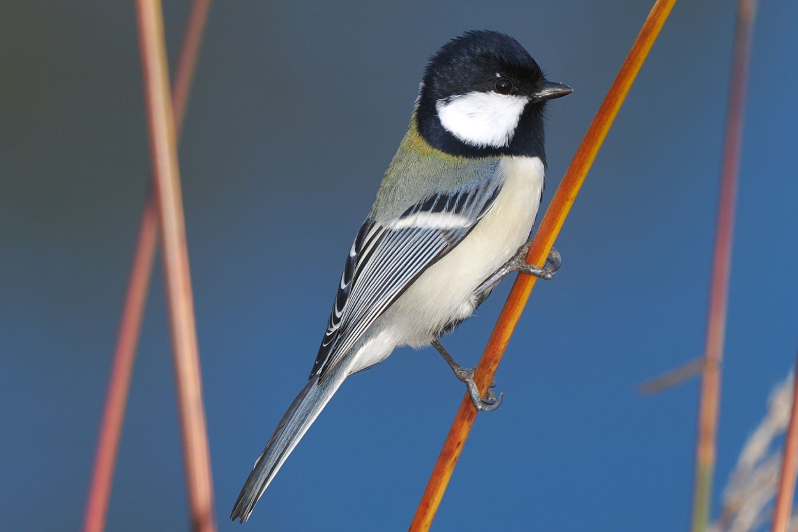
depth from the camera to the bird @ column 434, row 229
244 millimeters
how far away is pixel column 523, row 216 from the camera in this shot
245 millimeters
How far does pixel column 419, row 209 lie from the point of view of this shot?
247 millimeters
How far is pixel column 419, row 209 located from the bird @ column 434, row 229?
7 millimeters
